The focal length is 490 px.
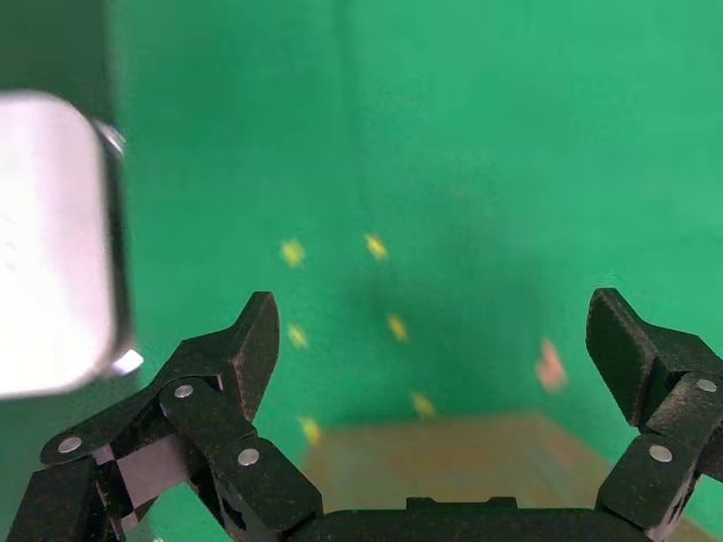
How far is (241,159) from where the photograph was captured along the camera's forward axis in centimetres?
39.4

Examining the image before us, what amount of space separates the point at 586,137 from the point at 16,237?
0.456 m

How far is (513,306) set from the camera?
1.192 feet

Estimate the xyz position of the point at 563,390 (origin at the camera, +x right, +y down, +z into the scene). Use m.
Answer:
(0.151, 0.089, 0.356)

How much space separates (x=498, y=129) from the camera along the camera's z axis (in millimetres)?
370

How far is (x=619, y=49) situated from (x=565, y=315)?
208 mm

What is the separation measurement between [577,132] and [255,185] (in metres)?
0.251

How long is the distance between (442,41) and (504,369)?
25.7 centimetres

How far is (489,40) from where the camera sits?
373mm

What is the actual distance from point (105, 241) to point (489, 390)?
0.322 m

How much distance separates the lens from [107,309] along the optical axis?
404 millimetres

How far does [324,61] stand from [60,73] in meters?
0.217

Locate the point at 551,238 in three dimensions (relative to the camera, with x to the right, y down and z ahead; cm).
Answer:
(14.4, -2.4, 36.2)

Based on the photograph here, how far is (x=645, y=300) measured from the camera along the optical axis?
35.2 cm

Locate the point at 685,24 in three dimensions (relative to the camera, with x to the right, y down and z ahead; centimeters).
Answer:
(24.7, -18.9, 35.5)

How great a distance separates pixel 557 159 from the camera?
36.4 centimetres

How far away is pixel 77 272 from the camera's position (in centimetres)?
40.8

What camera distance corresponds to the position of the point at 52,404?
0.409 meters
